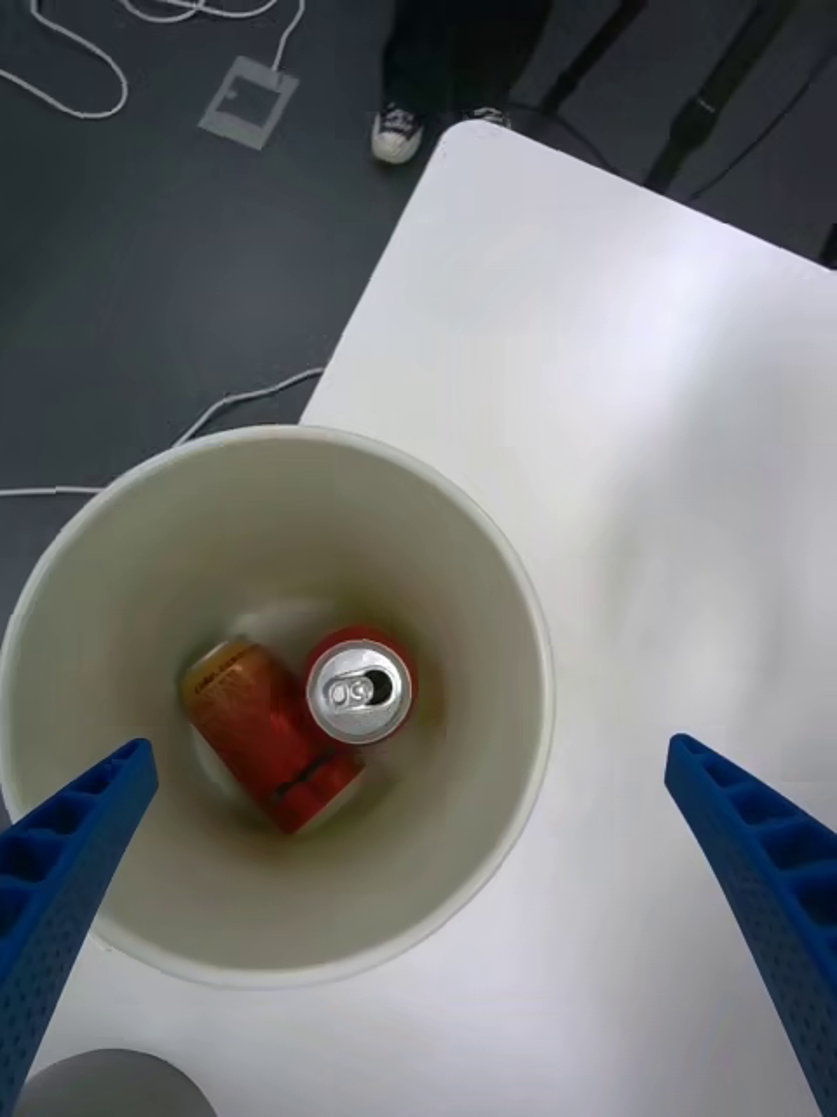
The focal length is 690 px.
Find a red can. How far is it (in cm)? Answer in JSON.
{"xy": [363, 692], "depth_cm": 34.7}
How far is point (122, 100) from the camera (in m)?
1.535
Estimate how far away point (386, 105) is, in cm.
156.0
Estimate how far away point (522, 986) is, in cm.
45.9
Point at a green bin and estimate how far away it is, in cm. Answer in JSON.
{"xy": [499, 596], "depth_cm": 30.0}
